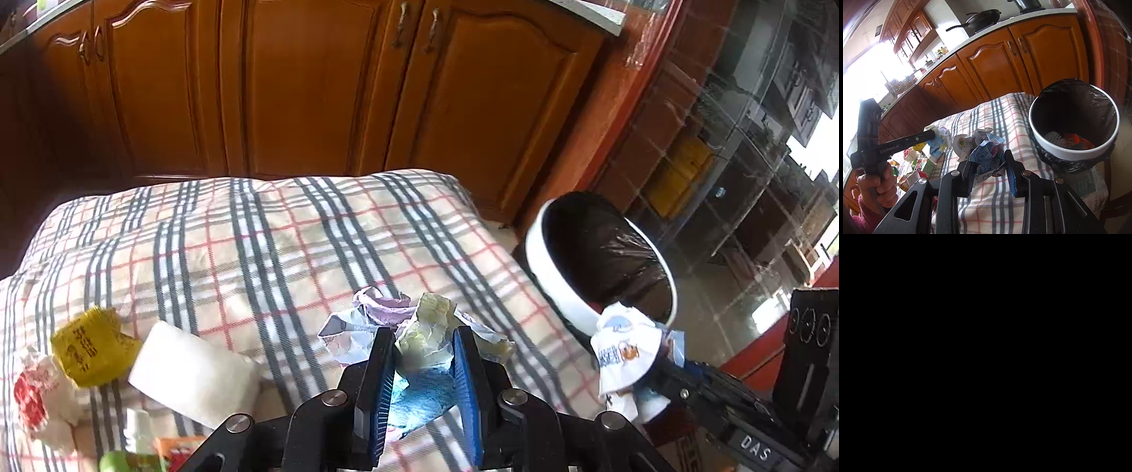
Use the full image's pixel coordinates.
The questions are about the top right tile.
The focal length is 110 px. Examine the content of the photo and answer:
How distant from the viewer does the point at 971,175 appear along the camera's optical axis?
8.1 centimetres

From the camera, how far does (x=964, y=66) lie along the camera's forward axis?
0.764 m

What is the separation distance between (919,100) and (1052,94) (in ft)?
4.881

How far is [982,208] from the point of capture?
0.124 meters

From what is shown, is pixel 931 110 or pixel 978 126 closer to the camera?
pixel 978 126

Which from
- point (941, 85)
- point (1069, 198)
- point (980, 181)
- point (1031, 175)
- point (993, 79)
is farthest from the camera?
point (941, 85)

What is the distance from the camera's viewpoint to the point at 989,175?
0.326 ft

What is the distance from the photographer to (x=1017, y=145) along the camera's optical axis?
0.183 m

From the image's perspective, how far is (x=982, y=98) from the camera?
3.124 ft

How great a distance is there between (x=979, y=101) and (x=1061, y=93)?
821 mm

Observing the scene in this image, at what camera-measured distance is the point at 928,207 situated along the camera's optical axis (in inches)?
1.82

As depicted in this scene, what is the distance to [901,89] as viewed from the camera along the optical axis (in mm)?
1232

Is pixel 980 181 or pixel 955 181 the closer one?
pixel 955 181

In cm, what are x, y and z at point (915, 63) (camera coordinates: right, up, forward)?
(-140.9, 114.9, 155.1)

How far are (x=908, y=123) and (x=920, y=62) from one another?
1.204 meters

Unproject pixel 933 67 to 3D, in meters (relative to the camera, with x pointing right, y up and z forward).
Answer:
(-0.529, 0.528, 0.860)

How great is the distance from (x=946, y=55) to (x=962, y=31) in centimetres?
33.9
